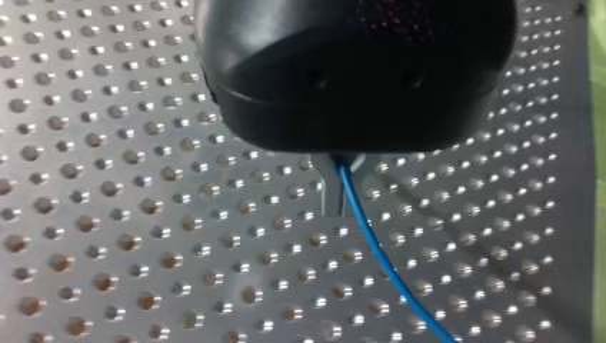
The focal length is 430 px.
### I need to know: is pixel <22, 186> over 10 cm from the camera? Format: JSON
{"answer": true}

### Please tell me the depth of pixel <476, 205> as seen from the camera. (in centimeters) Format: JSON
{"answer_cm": 26.1}

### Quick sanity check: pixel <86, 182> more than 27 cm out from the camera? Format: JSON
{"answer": false}

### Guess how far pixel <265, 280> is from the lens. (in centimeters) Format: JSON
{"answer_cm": 20.8}

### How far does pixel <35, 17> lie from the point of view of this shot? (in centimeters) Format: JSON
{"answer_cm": 24.0}

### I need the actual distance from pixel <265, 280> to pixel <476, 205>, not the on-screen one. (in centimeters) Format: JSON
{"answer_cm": 13.7}

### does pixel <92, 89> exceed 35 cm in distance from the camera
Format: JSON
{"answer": false}

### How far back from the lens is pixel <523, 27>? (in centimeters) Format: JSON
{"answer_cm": 35.8}

